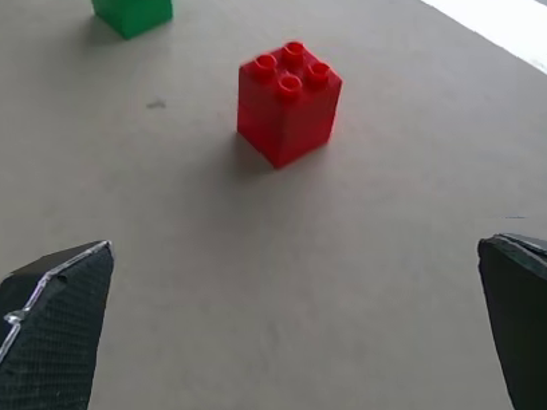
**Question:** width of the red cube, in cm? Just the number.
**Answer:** 4.7

